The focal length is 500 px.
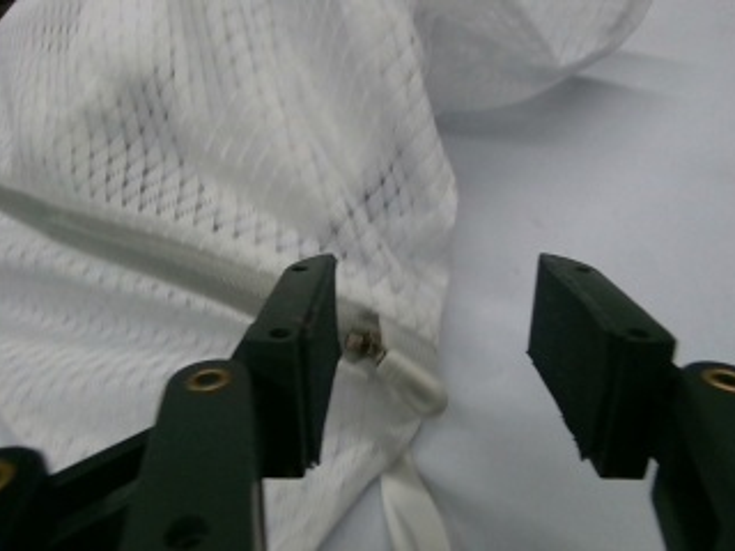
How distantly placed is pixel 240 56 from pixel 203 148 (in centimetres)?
3.0

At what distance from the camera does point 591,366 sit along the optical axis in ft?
0.251

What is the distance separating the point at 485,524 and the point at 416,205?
0.300ft

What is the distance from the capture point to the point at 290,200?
148 mm

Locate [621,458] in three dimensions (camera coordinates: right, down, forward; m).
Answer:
(0.039, 0.028, 0.075)

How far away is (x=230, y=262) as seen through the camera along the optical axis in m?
0.152

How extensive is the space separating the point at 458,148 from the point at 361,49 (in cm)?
9.9

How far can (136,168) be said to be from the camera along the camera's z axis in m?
0.164

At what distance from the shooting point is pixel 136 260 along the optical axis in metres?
0.171

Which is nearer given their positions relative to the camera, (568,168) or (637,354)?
(637,354)

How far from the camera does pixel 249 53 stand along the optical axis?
0.495 feet

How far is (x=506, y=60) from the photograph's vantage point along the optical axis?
7.29 inches

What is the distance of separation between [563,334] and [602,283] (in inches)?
0.45

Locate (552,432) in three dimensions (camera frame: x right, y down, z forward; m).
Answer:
(0.054, 0.046, 0.142)

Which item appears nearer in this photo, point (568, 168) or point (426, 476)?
point (426, 476)

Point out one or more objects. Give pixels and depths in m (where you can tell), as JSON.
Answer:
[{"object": "pale counter", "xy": [713, 161], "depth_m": 0.206}, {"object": "white mesh bag", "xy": [217, 173]}]

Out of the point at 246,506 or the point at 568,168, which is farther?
the point at 568,168

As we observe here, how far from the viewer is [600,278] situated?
0.289ft
